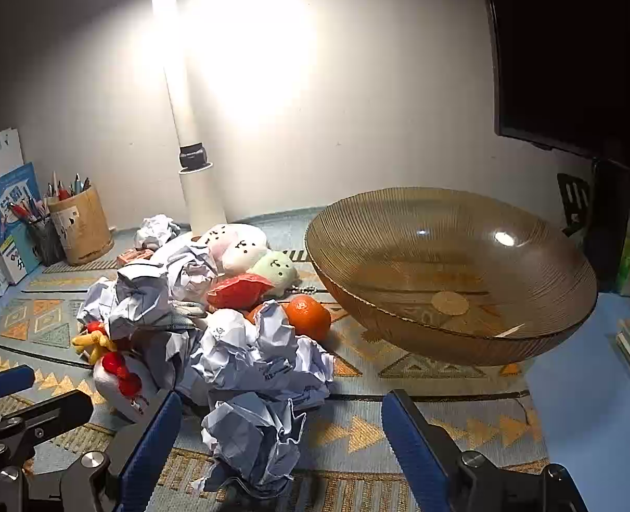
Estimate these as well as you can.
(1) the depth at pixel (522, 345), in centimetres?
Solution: Close to 14.6 centimetres.
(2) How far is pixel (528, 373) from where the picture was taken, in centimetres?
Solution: The depth is 20.7 centimetres.
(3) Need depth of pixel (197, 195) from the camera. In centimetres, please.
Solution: It's about 38.3 centimetres away.
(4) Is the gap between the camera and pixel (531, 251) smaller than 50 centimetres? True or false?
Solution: True.
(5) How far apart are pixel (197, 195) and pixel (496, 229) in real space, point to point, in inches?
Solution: 14.4 inches
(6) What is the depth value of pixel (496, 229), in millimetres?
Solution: It's roughly 341 millimetres from the lens.
